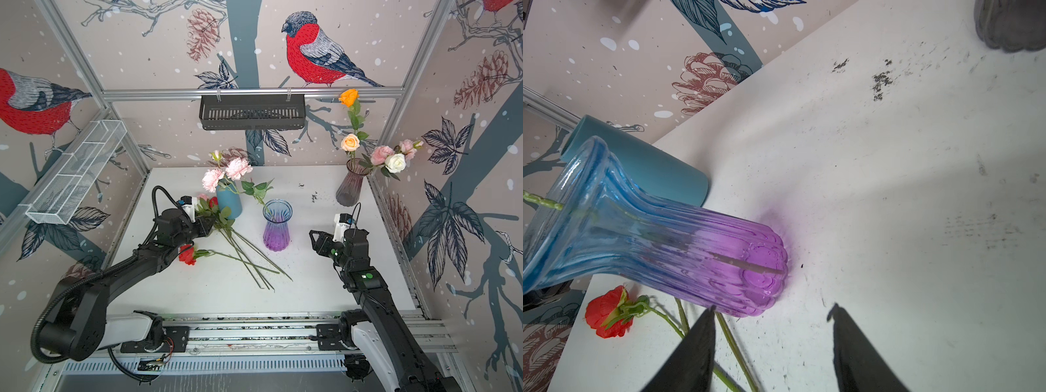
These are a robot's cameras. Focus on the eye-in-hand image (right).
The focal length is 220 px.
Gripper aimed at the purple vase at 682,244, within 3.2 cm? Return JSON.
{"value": false}
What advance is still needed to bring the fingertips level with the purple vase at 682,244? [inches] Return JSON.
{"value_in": 3.2}
